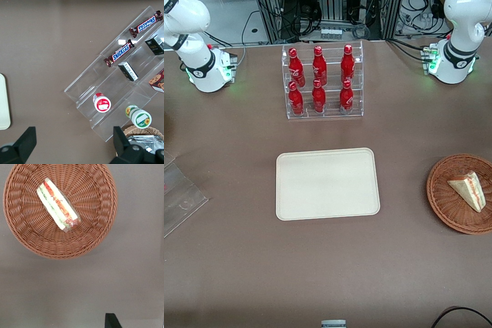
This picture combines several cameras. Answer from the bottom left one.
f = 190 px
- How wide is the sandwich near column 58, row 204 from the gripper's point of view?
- In reality, the sandwich near column 58, row 204 is 5.2 cm wide.
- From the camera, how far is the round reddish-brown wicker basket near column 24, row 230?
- Along the camera's viewing axis, the round reddish-brown wicker basket near column 24, row 230 is 53.4 cm out.
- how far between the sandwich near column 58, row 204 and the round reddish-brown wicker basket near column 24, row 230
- The segment joining the sandwich near column 58, row 204 and the round reddish-brown wicker basket near column 24, row 230 has a length of 14.3 cm.
